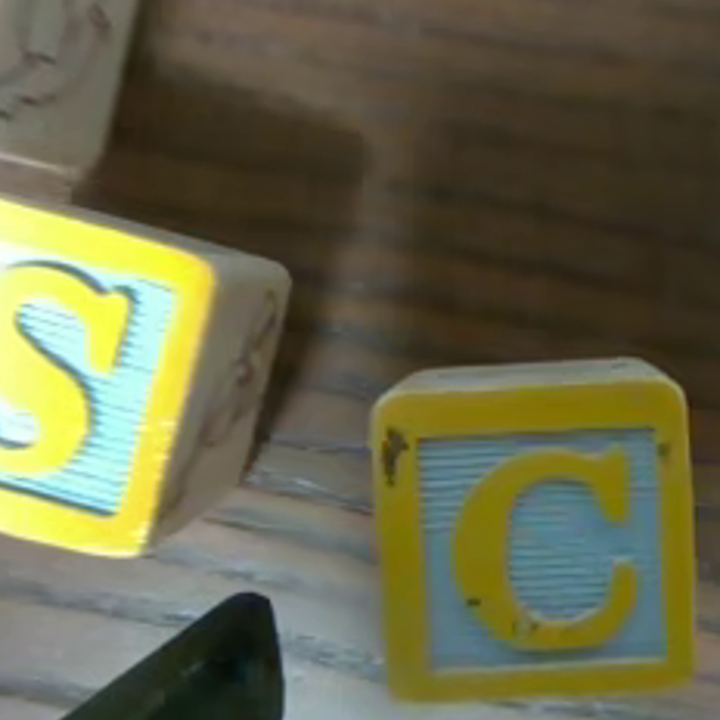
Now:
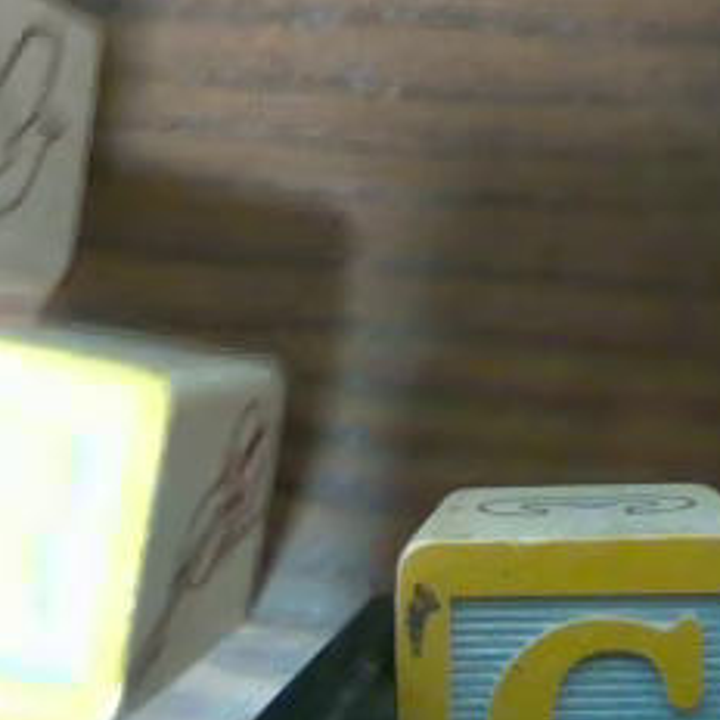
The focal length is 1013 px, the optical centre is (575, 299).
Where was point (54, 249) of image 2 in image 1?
[92, 136]
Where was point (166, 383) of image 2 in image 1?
[209, 264]
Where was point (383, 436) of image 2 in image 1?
[375, 334]
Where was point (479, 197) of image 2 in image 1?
[483, 132]
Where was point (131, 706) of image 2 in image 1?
[155, 538]
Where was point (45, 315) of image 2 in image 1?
[78, 194]
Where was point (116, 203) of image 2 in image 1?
[148, 101]
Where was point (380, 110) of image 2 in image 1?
[402, 44]
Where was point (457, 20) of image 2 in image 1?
out of view
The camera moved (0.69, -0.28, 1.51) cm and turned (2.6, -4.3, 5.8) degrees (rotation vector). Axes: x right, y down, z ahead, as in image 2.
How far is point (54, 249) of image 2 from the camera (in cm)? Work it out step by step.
Match in image 1: (92, 136)
Lens distortion: small
Without the rotation = (92, 136) rotated by (-2.6, 4.3, -5.8) degrees = (173, 231)
Disparity in x = 173 − 54 = 119 px
Pixels from centre = 173 − 575 = -402 px
Depth = (focal length × move right − pixels from centre × move ahead) / disparity = (1013 × 0.69 − (-402) × 1.51) / 119 = (698.97 − (-607.02)) / 119 = 1305.99 / 119 = 11.0 cm
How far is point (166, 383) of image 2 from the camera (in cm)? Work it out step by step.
Match in image 1: (209, 264)
Lens distortion: small
Without the rotation = (209, 264) rotated by (-2.6, 4.3, -5.8) degrees = (293, 343)
Disparity in x = 293 − 166 = 127 px
Pixels from centre = 293 − 575 = -282 px
Depth = (focal length × move right − pixels from centre × move ahead) / disparity = (1013 × 0.69 − (-282) × 1.51) / 127 = (698.97 − (-425.82)) / 127 = 1124.79 / 127 = 8.9 cm
